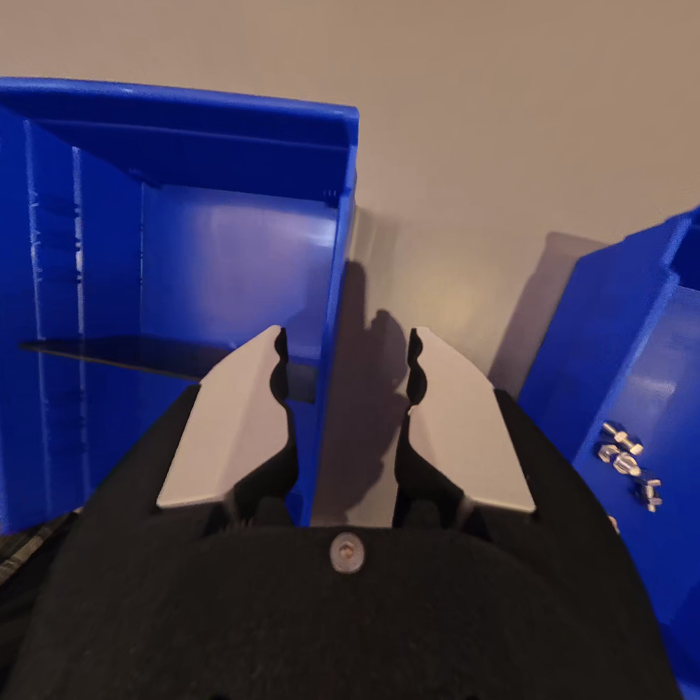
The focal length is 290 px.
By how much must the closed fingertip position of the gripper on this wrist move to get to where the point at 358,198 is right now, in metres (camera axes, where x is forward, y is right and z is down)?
(0.087, 0.007, -0.110)

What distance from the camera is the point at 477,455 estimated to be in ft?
0.231

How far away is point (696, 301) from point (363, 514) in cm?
30.9

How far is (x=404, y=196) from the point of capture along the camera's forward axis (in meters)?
0.226

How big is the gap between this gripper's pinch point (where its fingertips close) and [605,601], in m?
0.116

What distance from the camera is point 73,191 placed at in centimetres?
20.3

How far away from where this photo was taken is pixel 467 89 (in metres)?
0.208

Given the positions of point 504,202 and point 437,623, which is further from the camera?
point 504,202

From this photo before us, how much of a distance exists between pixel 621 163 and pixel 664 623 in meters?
0.375

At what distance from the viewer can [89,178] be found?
8.26 inches

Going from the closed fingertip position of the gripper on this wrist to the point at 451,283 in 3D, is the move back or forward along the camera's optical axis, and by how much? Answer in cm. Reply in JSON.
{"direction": "forward", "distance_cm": 8.8}

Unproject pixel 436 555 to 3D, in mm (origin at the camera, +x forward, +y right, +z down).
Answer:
(49, 14, 34)

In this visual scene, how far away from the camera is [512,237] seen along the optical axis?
220mm

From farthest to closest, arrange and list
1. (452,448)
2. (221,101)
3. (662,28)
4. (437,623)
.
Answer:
(662,28), (221,101), (452,448), (437,623)

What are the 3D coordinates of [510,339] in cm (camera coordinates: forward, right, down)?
(23.3, 12.7, -0.8)

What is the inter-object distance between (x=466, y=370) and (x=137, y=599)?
9.4 centimetres

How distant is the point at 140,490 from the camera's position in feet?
0.202

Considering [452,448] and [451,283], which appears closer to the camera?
[452,448]

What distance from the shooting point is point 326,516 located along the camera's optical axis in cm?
28.3

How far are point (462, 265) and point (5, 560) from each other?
605 millimetres

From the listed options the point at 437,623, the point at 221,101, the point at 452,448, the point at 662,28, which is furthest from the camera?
the point at 662,28

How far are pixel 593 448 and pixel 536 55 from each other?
28.9 cm

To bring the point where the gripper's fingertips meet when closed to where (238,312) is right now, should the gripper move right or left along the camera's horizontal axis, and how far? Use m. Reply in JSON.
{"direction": "left", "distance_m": 0.098}

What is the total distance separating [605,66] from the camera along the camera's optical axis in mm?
195

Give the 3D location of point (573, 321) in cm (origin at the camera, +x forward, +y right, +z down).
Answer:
(19.2, 14.6, -1.9)

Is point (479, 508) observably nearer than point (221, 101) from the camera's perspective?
Yes
